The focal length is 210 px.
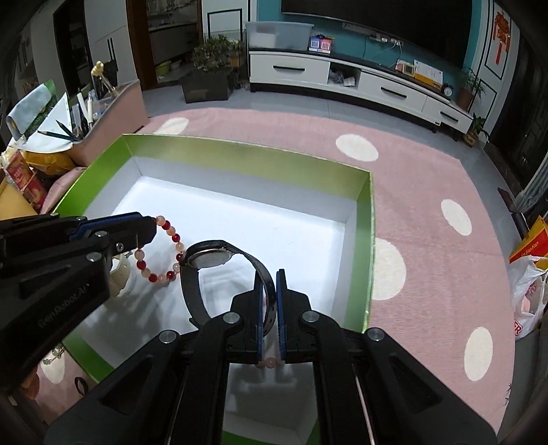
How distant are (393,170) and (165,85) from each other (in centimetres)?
261.3

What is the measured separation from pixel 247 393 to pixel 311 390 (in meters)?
0.05

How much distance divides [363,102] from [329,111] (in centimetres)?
36.5

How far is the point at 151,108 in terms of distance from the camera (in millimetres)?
1445

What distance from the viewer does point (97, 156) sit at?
0.26m

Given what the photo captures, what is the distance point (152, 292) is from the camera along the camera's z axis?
0.16 metres

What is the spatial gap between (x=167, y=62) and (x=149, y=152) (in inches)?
126.56

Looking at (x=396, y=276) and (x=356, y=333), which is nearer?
(x=356, y=333)

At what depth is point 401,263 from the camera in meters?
0.19

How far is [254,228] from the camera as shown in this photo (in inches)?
8.12

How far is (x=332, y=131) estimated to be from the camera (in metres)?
0.32

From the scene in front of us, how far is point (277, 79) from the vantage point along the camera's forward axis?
1.36 metres

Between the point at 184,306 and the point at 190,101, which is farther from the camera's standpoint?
the point at 190,101

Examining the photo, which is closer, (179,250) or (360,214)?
(360,214)

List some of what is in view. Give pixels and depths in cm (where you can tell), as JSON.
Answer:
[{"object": "black watch", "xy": [209, 256], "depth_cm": 12.5}, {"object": "red beaded bracelet", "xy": [163, 250]}]

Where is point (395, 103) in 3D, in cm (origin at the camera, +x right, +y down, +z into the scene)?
(100.0, -95.1, 127.6)

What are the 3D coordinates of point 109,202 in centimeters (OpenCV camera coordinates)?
(-20.0, -2.5, 20.3)

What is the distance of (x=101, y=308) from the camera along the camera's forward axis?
146 mm
